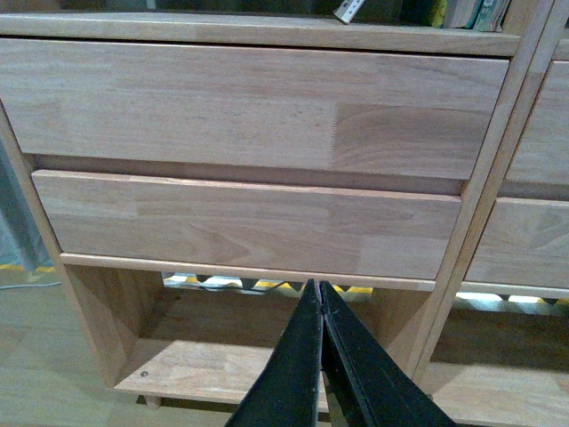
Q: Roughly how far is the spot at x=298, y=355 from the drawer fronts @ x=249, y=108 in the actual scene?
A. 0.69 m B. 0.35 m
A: B. 0.35 m
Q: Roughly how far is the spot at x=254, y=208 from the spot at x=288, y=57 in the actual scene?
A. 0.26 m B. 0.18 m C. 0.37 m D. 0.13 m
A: B. 0.18 m
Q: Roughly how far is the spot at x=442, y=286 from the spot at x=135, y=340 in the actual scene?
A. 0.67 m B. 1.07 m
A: A. 0.67 m
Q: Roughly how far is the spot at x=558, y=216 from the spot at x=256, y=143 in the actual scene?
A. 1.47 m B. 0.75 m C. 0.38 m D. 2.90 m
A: C. 0.38 m
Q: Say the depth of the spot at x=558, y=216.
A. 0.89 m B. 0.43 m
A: B. 0.43 m
